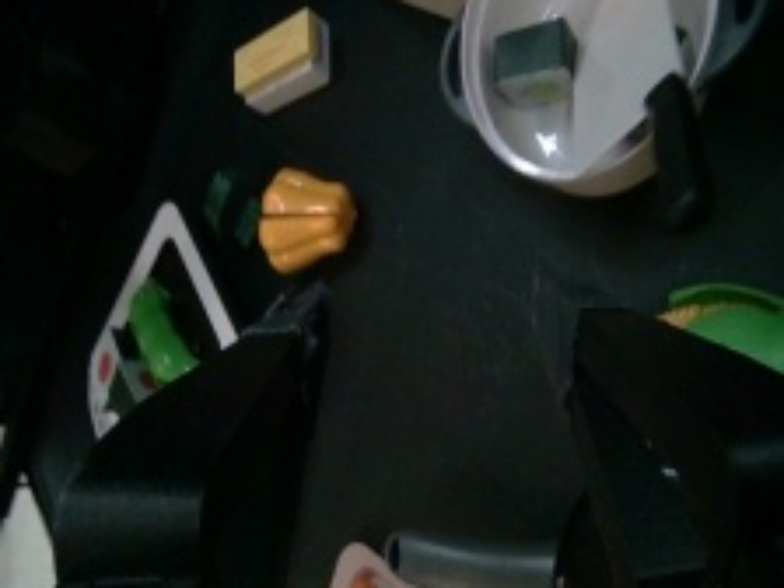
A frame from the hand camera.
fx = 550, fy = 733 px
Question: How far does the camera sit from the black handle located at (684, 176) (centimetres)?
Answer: 17.0 cm

